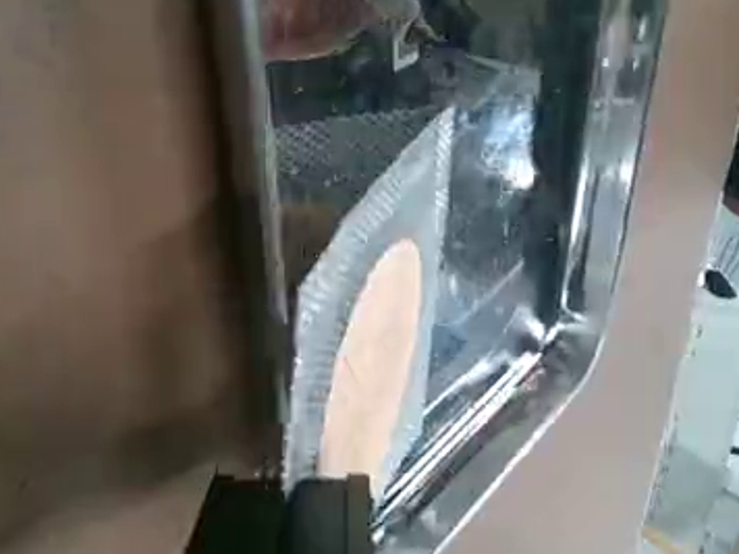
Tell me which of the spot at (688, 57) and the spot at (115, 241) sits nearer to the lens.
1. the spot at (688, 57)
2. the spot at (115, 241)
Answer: 2
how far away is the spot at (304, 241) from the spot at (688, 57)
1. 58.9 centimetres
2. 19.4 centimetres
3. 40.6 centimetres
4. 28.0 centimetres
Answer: 4
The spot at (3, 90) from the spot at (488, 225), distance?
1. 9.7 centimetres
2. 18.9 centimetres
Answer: 2
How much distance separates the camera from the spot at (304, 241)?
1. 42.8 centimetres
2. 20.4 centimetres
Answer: 2
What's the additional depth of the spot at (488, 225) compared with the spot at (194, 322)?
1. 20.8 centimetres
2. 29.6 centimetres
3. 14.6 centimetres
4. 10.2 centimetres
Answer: 4
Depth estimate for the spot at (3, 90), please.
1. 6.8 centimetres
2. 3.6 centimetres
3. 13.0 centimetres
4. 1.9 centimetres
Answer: 3
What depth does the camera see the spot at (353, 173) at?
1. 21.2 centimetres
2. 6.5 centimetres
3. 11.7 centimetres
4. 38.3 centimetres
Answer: 1
